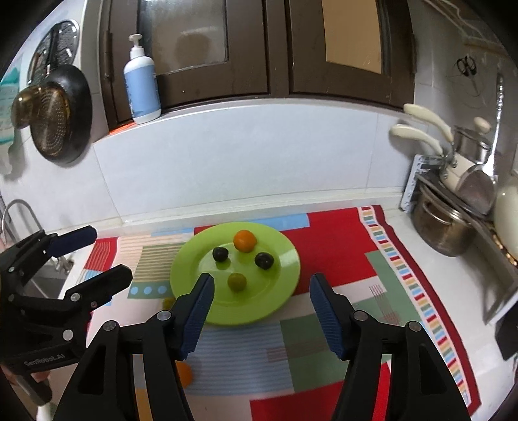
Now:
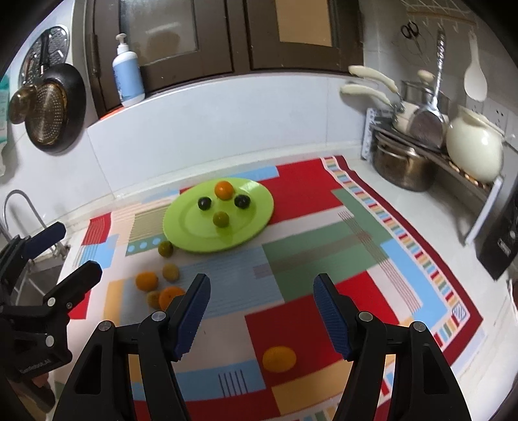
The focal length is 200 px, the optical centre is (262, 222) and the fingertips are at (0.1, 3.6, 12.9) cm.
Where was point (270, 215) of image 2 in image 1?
[294, 285]
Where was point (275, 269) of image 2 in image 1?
[290, 354]
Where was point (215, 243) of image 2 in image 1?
[227, 314]
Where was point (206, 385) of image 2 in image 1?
out of view
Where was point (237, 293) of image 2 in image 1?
[245, 375]
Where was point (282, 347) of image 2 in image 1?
out of view
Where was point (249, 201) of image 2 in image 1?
[272, 262]
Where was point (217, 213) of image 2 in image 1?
[233, 275]
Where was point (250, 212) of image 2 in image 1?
[272, 275]
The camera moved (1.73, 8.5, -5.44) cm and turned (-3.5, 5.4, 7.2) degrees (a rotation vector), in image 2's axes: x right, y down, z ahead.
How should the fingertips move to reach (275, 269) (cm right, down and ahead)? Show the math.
In image 1: (290, 354)
Lens distortion: too large to triangulate
Estimated depth ≈ 28.5 cm
Right of the camera ≈ 1.9 cm
Down from the camera ≈ 6.9 cm
Offset = (right, down, depth) - fingertips = (1.9, 6.9, 28.5) - (0.1, 3.6, 12.9) = (1.8, 3.3, 15.6) cm
Between the fingers? no
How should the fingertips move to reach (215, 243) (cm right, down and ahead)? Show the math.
In image 1: (227, 314)
Lens distortion: too large to triangulate
Estimated depth ≈ 31.4 cm
Right of the camera ≈ -7.5 cm
Down from the camera ≈ 3.4 cm
Offset = (right, down, depth) - fingertips = (-7.5, 3.4, 31.4) - (0.1, 3.6, 12.9) = (-7.6, -0.2, 18.5) cm
Between the fingers? no
